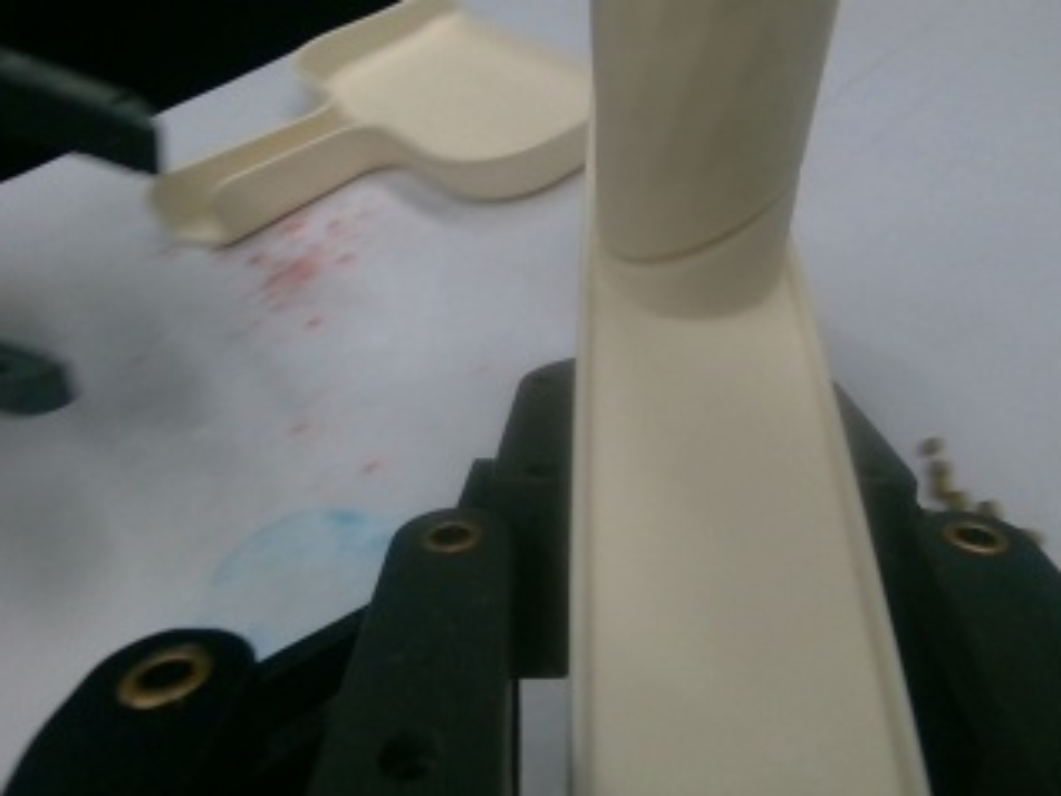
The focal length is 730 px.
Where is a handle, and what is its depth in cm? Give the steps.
Location: (232, 192)
Edges: (164, 223), (377, 132)
Apparent size = √((377 − 164)² + (223 − 132)²) = 232 px
True size ≈ 8.7 cm
Depth = focal length × true size / apparent size = 730 × 8.7 / 232 = 27.4 cm
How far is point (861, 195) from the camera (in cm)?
24.1
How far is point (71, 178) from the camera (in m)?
0.319
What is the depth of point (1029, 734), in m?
0.050
